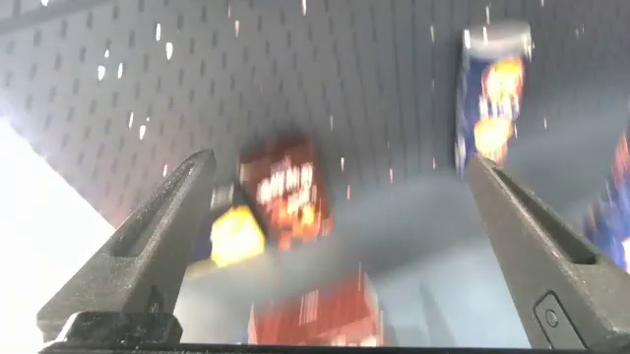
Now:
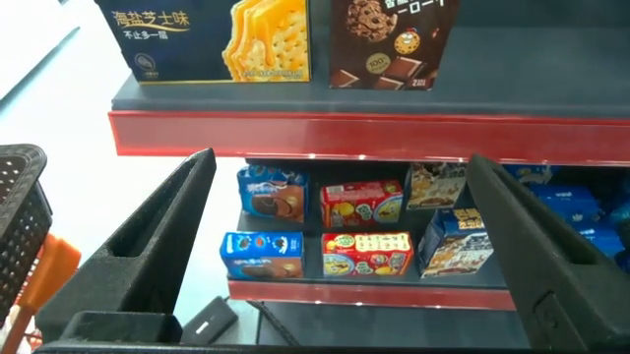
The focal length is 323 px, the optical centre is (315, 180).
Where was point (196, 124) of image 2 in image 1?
out of view
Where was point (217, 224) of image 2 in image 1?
out of view
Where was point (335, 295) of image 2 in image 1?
out of view
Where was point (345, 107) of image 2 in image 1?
out of view
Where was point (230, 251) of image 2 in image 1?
out of view
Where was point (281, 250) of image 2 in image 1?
out of view
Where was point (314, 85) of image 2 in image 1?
out of view
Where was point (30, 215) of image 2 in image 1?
out of view
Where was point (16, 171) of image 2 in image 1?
out of view
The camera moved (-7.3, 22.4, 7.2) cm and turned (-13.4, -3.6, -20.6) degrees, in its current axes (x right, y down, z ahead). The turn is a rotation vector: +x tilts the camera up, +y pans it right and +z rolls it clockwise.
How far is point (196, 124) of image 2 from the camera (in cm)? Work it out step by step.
Same point in image 1: out of view, so can't triangulate
Estimated depth ≈ 27.6 cm
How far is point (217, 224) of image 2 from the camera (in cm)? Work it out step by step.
Same point in image 1: out of view, so can't triangulate
Estimated depth ≈ 124.9 cm
